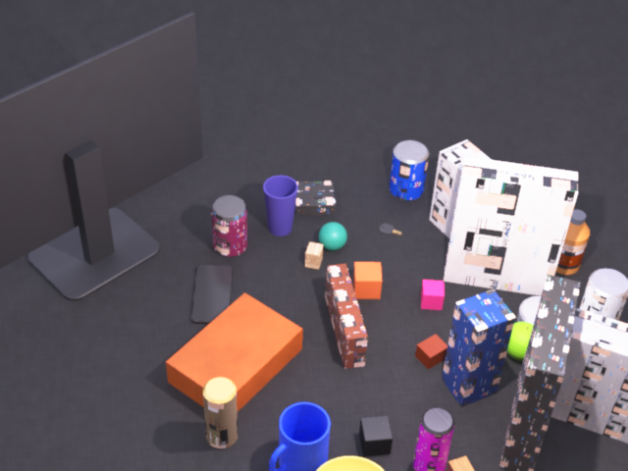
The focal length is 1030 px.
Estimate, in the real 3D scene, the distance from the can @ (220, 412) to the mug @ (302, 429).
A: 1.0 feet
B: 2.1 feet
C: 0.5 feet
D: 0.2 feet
C
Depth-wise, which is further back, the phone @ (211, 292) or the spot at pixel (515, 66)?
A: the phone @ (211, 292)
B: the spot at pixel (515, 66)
B
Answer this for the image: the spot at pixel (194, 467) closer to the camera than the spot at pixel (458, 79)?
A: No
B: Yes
B
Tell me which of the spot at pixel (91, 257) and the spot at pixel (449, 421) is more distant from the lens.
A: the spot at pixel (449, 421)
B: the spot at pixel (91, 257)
B
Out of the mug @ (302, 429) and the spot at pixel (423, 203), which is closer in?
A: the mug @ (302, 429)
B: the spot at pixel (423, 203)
A
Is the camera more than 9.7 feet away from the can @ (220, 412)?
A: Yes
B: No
B
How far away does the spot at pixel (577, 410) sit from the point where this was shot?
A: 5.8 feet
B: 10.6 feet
A
